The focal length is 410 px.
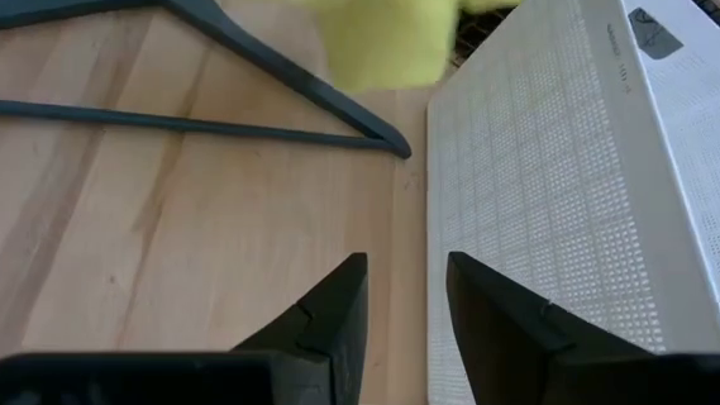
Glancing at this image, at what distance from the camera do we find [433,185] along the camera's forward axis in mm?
399

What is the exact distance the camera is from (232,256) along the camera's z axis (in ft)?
0.949

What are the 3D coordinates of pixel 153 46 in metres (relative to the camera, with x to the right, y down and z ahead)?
(-0.162, -0.123, 0.319)

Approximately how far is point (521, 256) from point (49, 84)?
1.103 ft

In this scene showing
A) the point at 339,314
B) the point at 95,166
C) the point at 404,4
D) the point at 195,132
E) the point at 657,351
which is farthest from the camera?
the point at 195,132

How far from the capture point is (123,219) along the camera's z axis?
10.28 inches

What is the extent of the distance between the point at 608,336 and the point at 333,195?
30.0 cm

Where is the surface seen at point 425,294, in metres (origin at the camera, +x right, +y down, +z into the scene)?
(0.059, 0.083, 0.367)

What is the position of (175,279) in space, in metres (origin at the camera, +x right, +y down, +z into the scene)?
(-0.119, 0.050, 0.265)

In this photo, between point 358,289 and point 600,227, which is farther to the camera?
point 600,227

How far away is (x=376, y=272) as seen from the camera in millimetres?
348

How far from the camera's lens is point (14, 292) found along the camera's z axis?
221mm

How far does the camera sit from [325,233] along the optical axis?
336 millimetres

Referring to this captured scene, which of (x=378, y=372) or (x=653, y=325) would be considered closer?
(x=653, y=325)

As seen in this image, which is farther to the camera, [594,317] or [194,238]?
[194,238]

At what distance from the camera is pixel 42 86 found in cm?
26.5

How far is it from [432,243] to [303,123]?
160mm

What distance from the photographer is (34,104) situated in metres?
0.254

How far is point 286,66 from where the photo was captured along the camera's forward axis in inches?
14.57

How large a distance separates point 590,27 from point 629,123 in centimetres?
8.4

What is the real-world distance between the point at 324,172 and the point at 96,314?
7.61 inches

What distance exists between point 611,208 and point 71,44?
368 millimetres

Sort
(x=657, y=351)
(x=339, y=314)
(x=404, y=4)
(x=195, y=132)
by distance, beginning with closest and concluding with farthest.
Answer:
(x=339, y=314)
(x=657, y=351)
(x=404, y=4)
(x=195, y=132)
